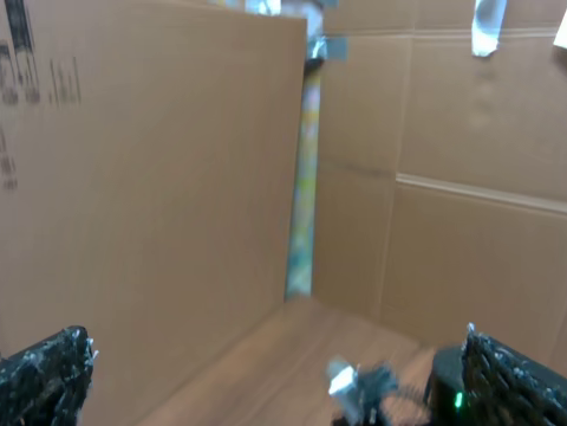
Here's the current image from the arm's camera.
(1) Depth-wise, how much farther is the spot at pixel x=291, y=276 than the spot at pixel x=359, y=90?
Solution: That's about 9.6 in.
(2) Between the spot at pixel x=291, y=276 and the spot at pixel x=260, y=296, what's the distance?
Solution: About 6.4 in.
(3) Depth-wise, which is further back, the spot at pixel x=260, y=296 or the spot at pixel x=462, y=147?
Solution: Looks like the spot at pixel x=260, y=296.
